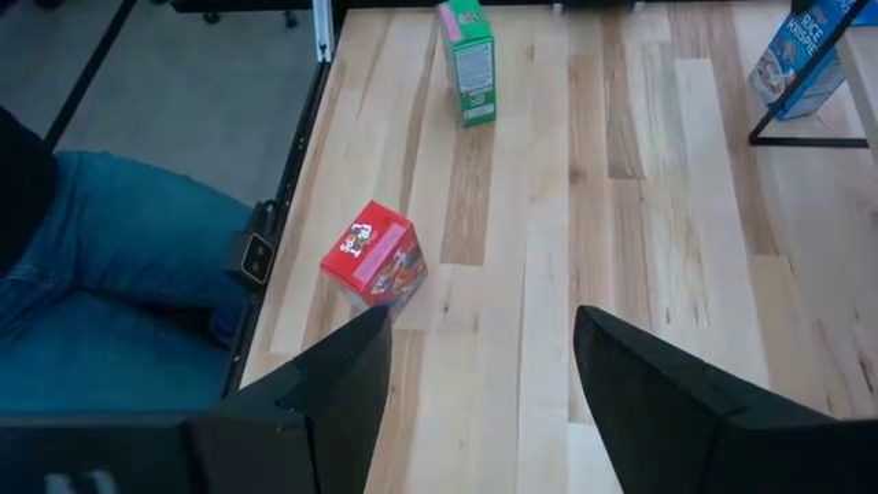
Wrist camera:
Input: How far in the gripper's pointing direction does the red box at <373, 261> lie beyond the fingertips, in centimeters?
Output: 23.2
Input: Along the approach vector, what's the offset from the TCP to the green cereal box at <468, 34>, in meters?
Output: 0.401
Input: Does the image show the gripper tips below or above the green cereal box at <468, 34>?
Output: below
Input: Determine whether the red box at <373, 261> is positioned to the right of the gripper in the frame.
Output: no
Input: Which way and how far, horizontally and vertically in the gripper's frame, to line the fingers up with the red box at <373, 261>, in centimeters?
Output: 6.6 left; 7.6 down
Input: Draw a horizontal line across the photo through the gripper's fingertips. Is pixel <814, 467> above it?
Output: no
